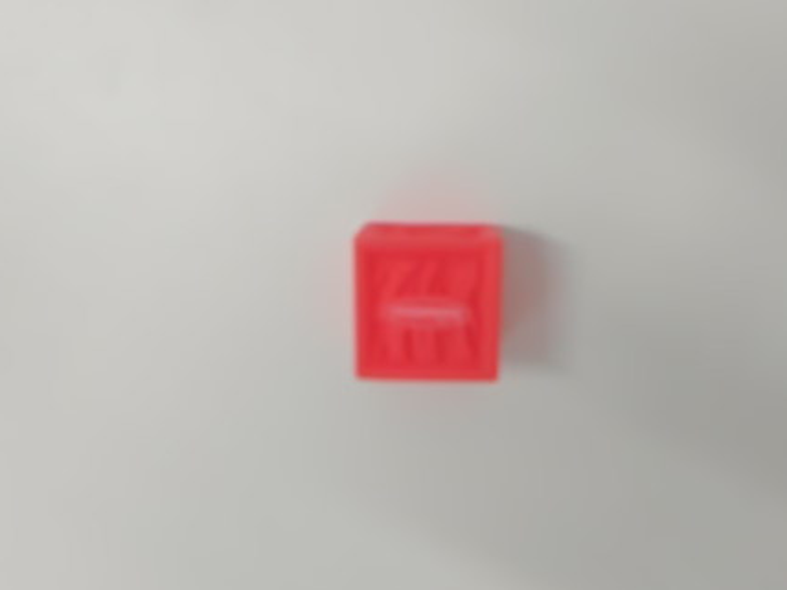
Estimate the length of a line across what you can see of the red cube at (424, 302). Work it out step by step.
Physical size ≈ 5.2 cm
Endpoints: (357, 302), (499, 302)
Apparent size = 499 - 357 = 142 px
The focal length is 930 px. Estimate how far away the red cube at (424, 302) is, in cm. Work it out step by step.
Depth = focal length × physical size / apparent size = 930 × 5.2 / 142 = 34.1 cm
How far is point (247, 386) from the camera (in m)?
0.40
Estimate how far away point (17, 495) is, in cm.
41.1
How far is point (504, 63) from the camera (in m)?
0.36
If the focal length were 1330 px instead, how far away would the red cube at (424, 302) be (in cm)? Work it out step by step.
Depth = focal length × physical size / apparent size = 1330 × 5.2 / 142 = 48.7 cm
